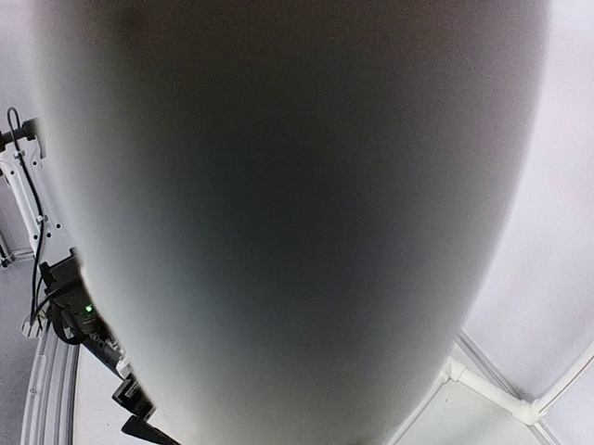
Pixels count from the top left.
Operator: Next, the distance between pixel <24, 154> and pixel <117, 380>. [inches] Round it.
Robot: Approximately 15 in
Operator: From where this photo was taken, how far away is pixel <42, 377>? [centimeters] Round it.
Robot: Approximately 41 cm
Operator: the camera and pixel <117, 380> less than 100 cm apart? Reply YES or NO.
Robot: YES
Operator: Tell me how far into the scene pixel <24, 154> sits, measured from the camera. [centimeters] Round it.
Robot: Approximately 30 cm
